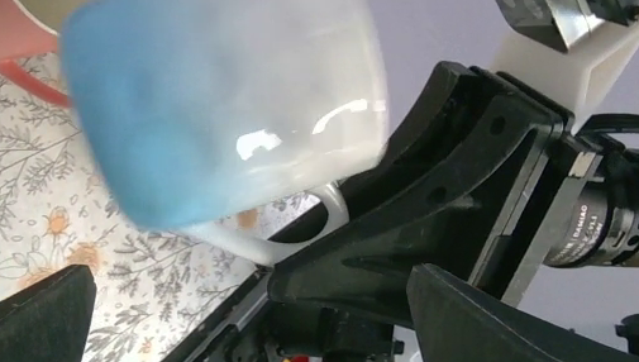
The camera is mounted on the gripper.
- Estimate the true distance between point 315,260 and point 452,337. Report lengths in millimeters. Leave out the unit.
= 109
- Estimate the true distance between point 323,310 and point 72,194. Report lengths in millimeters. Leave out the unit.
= 296
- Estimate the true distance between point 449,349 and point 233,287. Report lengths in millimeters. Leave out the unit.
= 458
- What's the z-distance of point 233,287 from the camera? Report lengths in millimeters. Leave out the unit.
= 558
